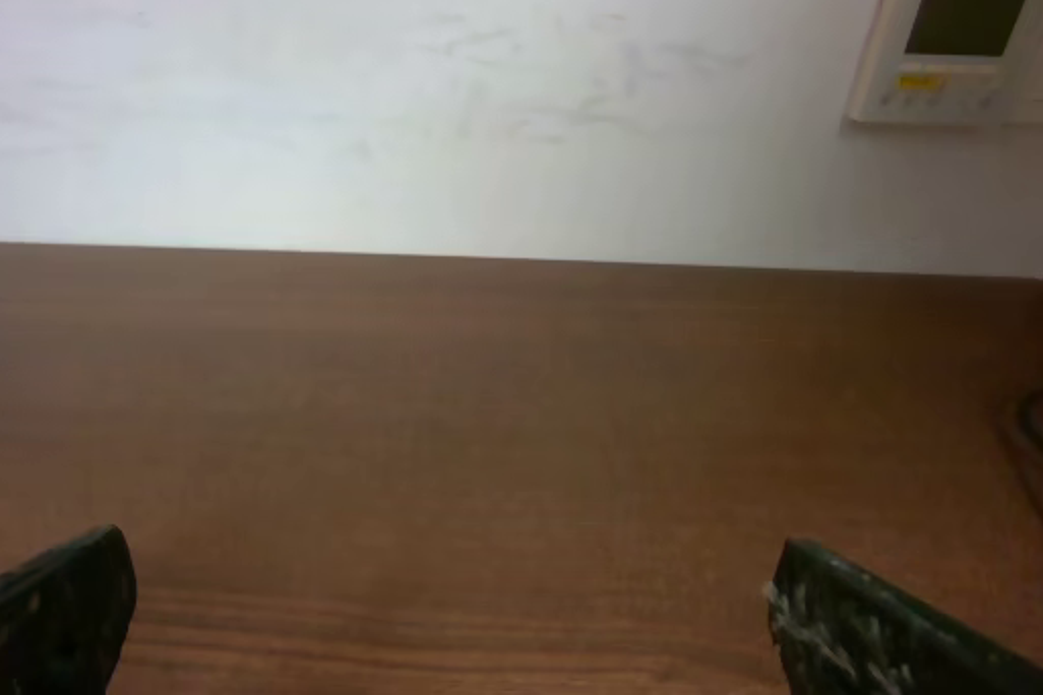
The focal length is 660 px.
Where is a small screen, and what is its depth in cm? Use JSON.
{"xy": [972, 35], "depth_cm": 52.4}
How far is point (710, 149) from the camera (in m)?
0.582
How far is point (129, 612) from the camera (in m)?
0.094
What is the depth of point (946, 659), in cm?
6.2
